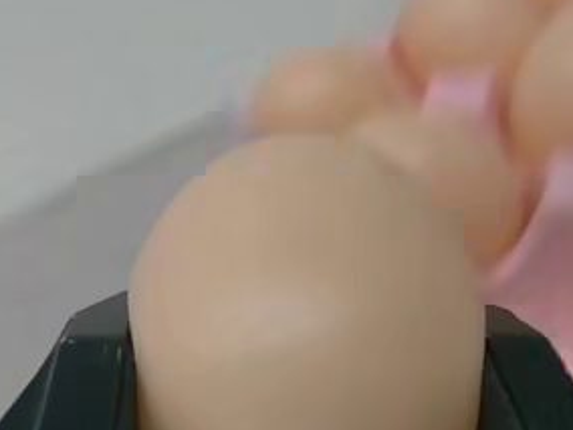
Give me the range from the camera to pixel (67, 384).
2.8 in.
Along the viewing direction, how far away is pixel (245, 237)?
3.0 in.
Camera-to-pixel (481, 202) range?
6.6 in.
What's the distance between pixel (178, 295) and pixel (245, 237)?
0.3 in.
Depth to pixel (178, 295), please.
3.0 in.
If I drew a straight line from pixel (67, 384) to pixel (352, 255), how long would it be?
1.1 in.
